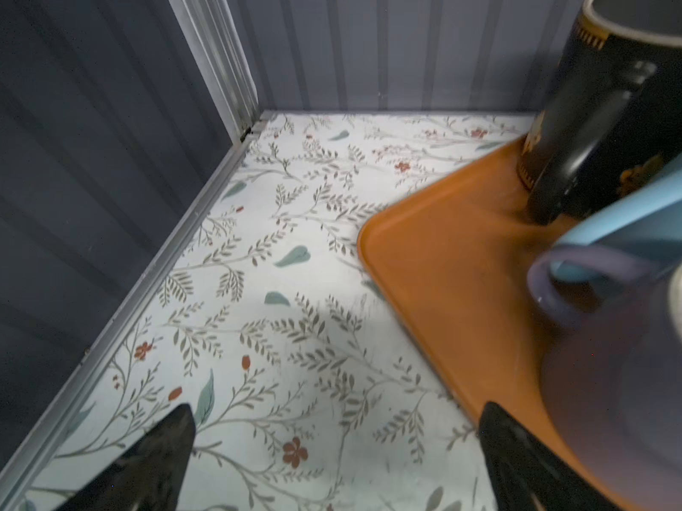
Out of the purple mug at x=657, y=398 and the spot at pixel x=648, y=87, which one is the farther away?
spot at pixel x=648, y=87
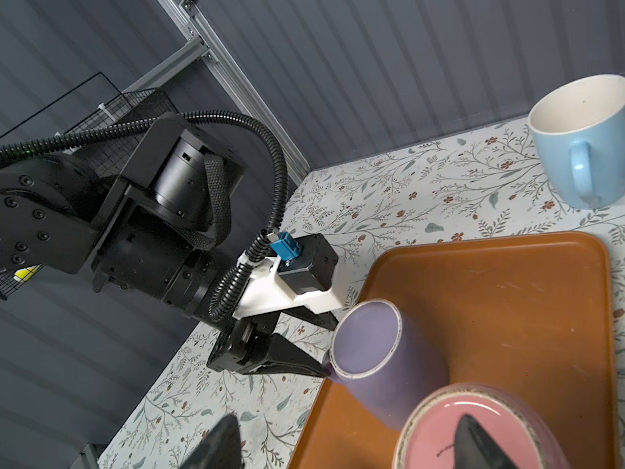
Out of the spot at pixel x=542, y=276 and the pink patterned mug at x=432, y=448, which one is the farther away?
spot at pixel x=542, y=276
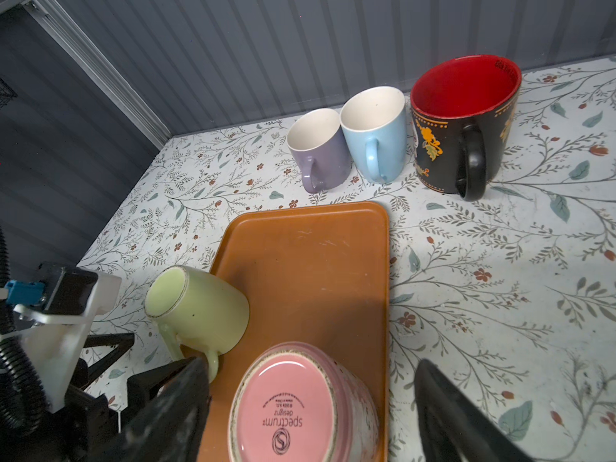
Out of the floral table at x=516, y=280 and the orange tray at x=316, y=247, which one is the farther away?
orange tray
